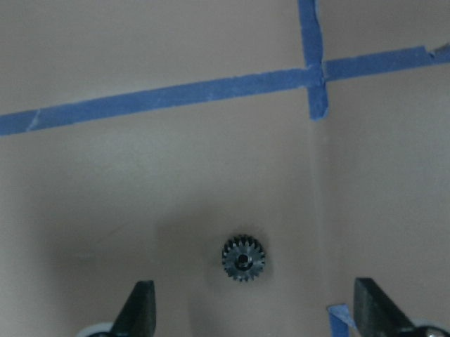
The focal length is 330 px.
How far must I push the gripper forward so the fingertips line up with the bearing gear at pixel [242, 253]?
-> 0.7cm.
